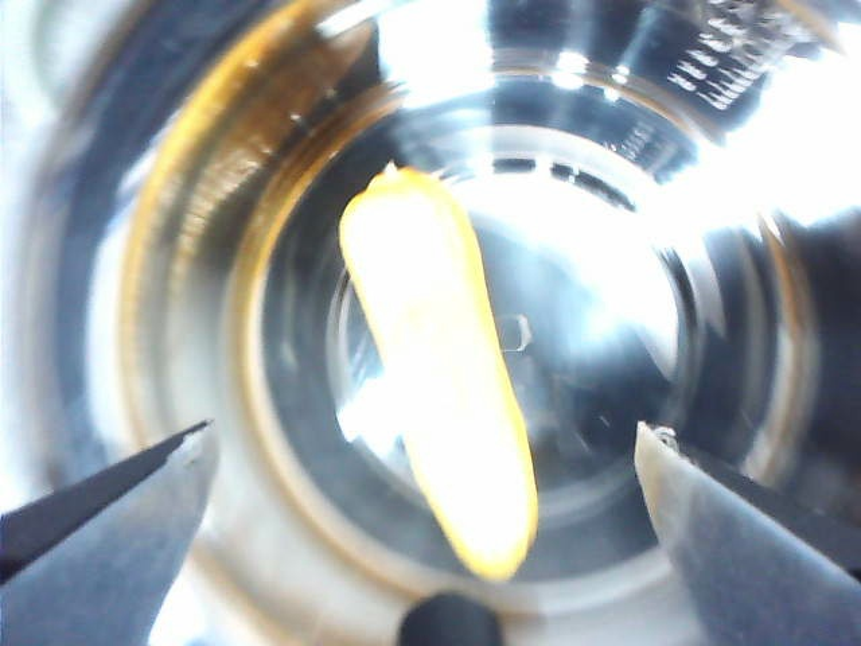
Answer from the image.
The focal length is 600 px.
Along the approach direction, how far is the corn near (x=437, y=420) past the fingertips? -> I'd say 0.052 m.
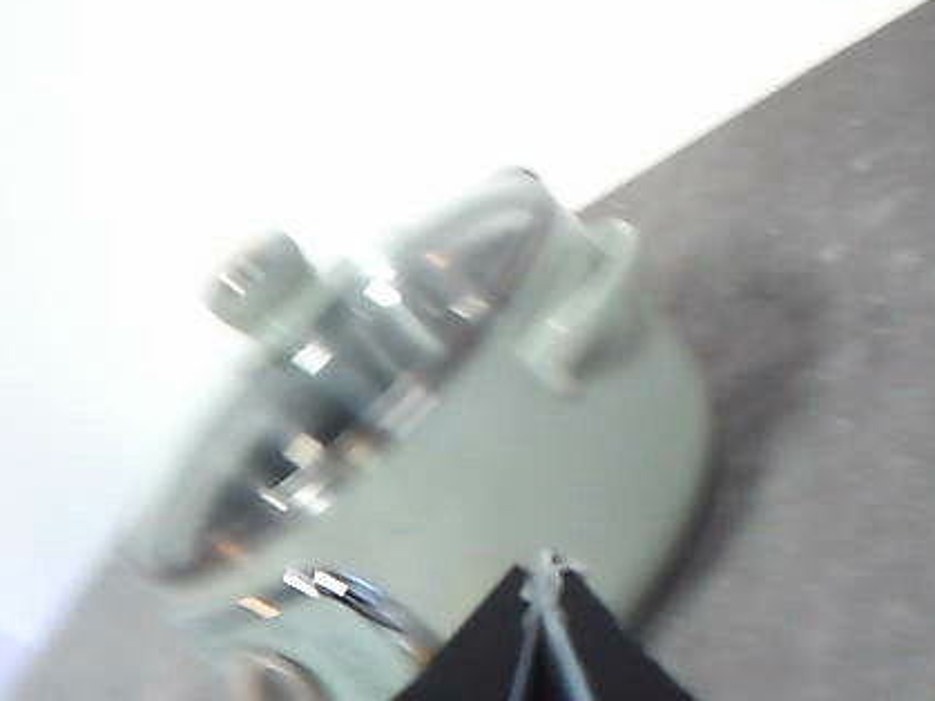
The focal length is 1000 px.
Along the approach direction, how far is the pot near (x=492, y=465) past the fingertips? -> I'd say 0.216 m.
